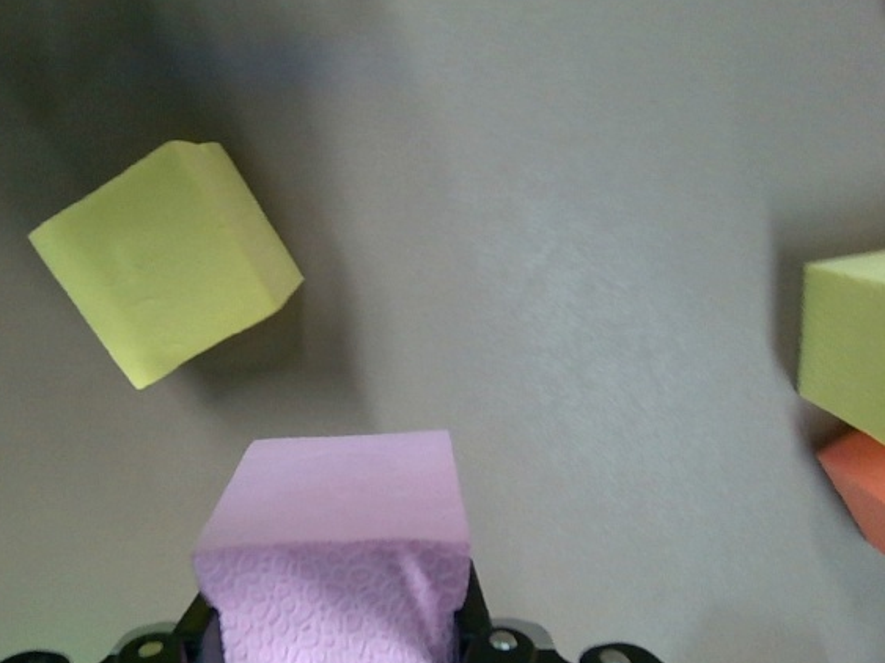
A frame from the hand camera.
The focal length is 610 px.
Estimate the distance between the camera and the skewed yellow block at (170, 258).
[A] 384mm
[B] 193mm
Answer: [B]
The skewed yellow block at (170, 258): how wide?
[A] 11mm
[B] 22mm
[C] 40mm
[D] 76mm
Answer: [D]
